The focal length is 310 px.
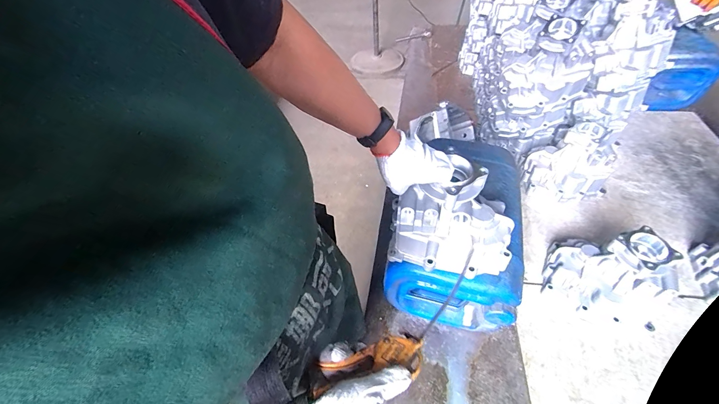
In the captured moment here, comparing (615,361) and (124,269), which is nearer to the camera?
(124,269)

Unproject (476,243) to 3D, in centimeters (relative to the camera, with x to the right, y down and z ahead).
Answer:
(20.8, 7.4, 55.7)

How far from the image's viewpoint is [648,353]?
0.664 meters

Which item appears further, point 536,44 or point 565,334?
point 536,44

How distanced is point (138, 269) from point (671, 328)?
1.009m

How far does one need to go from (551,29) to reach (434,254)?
2.372 feet

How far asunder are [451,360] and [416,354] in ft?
1.313

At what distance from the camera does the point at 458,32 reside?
184.9 centimetres

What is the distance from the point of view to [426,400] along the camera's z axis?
25.54 inches

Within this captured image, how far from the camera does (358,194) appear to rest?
5.256 ft

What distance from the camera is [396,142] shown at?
0.465 m

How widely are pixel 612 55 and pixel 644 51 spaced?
71mm

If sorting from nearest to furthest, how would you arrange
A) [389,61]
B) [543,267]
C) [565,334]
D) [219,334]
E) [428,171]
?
1. [219,334]
2. [428,171]
3. [565,334]
4. [543,267]
5. [389,61]

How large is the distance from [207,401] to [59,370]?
0.229 feet

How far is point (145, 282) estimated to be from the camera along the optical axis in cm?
13.8

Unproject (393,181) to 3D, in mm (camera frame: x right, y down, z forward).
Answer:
(53, -32, 488)

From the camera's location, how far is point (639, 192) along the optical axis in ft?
3.126

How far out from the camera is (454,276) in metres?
0.607

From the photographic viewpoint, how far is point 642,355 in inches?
26.12

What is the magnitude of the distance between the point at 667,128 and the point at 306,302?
1478 millimetres

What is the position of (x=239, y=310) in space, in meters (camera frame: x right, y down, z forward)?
(-0.069, 0.062, 0.178)

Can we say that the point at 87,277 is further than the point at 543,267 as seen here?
No

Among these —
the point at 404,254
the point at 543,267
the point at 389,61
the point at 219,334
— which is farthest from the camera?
the point at 389,61
